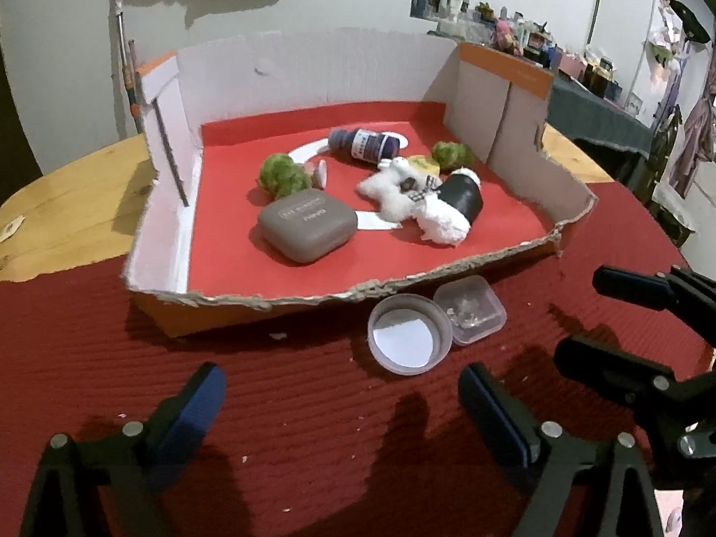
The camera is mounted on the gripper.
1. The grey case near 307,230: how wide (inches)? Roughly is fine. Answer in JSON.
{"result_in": 2}
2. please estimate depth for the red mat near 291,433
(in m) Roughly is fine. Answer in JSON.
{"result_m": 0.12}
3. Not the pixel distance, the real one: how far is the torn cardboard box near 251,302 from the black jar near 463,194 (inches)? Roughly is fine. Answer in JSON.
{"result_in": 6}
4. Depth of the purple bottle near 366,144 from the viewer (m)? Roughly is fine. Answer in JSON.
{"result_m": 0.23}
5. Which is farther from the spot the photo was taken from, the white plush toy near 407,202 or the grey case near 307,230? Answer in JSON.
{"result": "white plush toy"}
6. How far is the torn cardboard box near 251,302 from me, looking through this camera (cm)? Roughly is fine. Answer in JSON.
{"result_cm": 11}
